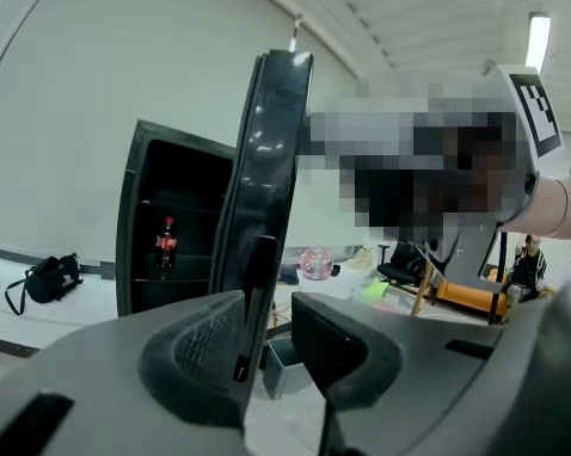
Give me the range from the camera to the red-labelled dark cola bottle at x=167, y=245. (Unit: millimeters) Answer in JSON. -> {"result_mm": 474}
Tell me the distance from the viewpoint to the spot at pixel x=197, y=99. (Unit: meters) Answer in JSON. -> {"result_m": 0.735}
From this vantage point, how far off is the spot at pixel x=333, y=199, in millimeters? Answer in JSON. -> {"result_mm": 1664}
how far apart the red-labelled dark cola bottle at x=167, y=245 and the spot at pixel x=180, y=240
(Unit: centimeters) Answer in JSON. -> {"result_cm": 16.0}
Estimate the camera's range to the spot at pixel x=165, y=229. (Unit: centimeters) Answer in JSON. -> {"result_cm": 47.7}
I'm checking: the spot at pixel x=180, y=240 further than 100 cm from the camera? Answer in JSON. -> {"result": false}
